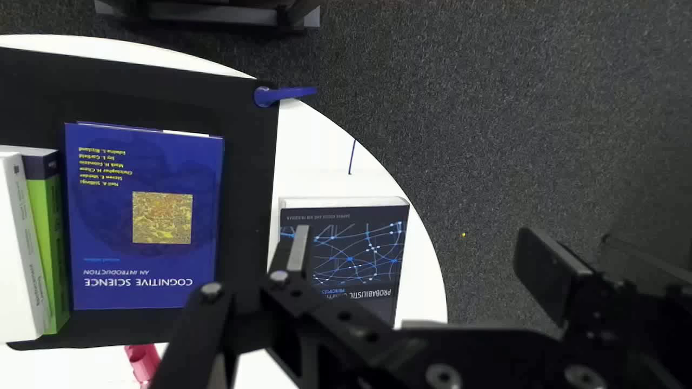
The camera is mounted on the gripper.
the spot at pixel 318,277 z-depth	59.4 centimeters
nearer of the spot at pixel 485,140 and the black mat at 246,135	the black mat at 246,135
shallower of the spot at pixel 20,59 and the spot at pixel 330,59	the spot at pixel 20,59
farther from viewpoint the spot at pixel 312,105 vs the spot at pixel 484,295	the spot at pixel 484,295
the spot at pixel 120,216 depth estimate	49.5 centimeters
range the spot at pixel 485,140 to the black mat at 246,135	120.3 centimeters
